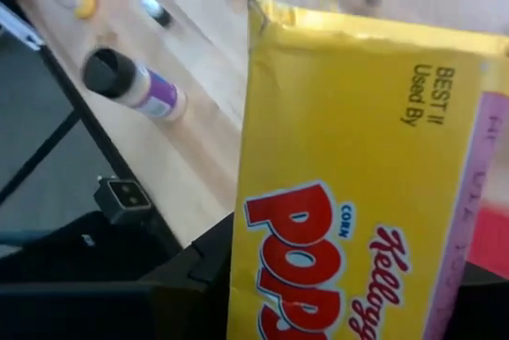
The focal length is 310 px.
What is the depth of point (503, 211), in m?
0.205
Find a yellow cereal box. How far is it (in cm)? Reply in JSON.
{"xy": [381, 95], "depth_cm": 4.6}
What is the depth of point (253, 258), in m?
0.058
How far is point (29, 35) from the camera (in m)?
0.466
